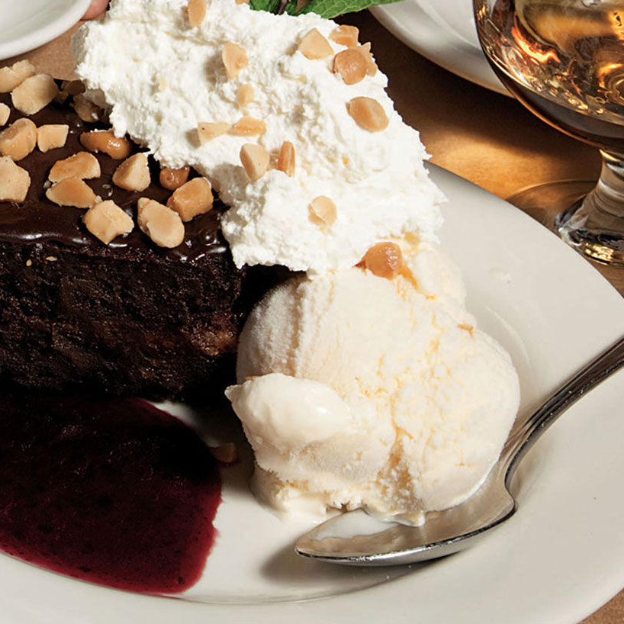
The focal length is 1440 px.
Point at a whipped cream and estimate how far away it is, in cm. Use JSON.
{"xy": [289, 105], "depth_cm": 34.7}
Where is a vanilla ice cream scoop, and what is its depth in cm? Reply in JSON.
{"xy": [372, 390], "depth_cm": 33.6}
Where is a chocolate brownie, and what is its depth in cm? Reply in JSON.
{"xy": [80, 280], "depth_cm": 34.7}
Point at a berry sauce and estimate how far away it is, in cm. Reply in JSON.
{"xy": [70, 483], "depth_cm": 33.8}
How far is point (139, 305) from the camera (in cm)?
35.3
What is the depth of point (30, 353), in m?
0.367
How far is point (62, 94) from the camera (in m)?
0.374
